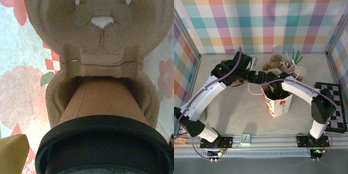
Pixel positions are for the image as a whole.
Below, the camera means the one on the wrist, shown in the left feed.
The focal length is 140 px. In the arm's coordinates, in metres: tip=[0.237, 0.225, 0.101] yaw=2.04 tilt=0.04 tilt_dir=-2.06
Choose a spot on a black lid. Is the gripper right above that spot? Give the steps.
Black lid: at (101, 145)
Going straight down, the gripper lands at: (99, 85)
Gap right in the picture ≈ 0.002 m
Gap up in the picture ≈ 0.013 m (measured parallel to the ground, though from here the point appears below the landing spot)
Picture right, in the arm's axes = (cos(yaw), sin(yaw)) = (cos(2.04), sin(2.04)) = (-0.452, 0.892)
Picture up, in the arm's axes = (-sin(yaw), cos(yaw)) = (-0.892, -0.452)
Move = gap right × picture right + gap up × picture up = 0.002 × (-0.452, 0.892) + 0.013 × (-0.892, -0.452) = (-0.013, -0.004) m
Target = tip + move = (0.237, 0.225) + (-0.013, -0.004) = (0.224, 0.221) m
Distance to move = √((-0.013)² + (-0.004)²) = 0.014 m
Lined up (within 0.02 m)? 0.014 < 0.02, so yes
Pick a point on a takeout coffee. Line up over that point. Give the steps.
Takeout coffee: at (105, 98)
Going straight down, the gripper lands at: (99, 85)
Gap right in the picture ≈ 0.005 m
Gap up in the picture ≈ 0.020 m (measured parallel to the ground, though from here the point appears below the landing spot)
Picture right, in the arm's axes = (cos(yaw), sin(yaw)) = (cos(2.04), sin(2.04)) = (-0.452, 0.892)
Picture up, in the arm's axes = (-sin(yaw), cos(yaw)) = (-0.892, -0.452)
Move = gap right × picture right + gap up × picture up = 0.005 × (-0.452, 0.892) + 0.020 × (-0.892, -0.452) = (-0.020, -0.005) m
Target = tip + move = (0.237, 0.225) + (-0.020, -0.005) = (0.217, 0.220) m
Distance to move = √((-0.020)² + (-0.005)²) = 0.021 m
Lined up already (within 0.02 m)? 0.021 ≥ 0.02, so no
